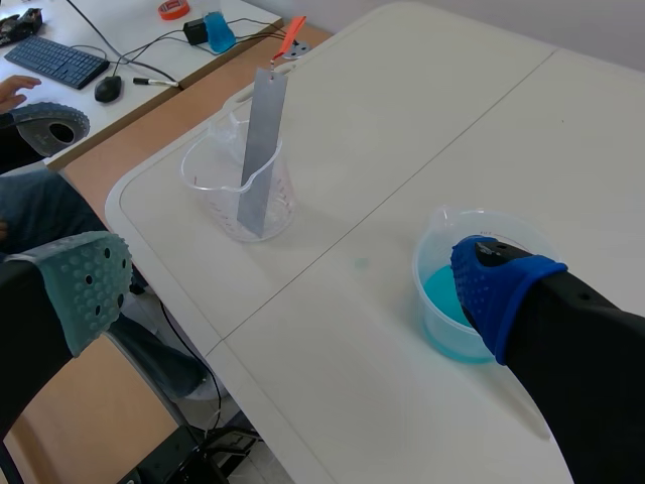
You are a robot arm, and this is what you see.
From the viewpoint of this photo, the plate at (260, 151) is 36.5 centimeters away.
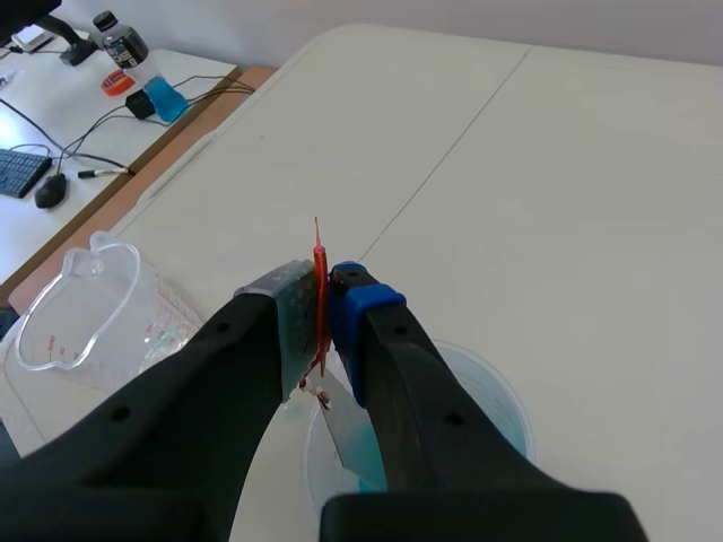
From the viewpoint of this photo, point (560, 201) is 32.1 centimeters away.
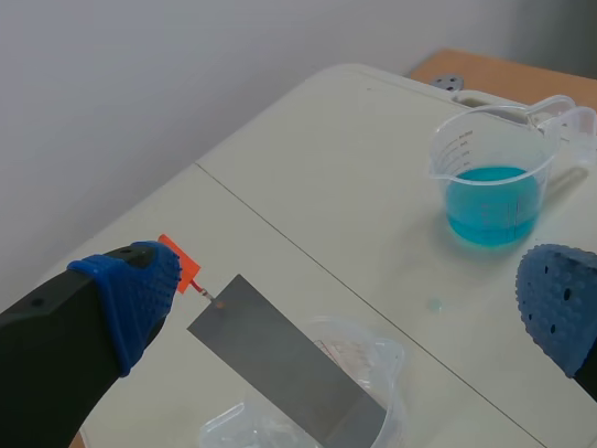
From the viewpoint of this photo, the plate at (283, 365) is 26.6 centimeters away.
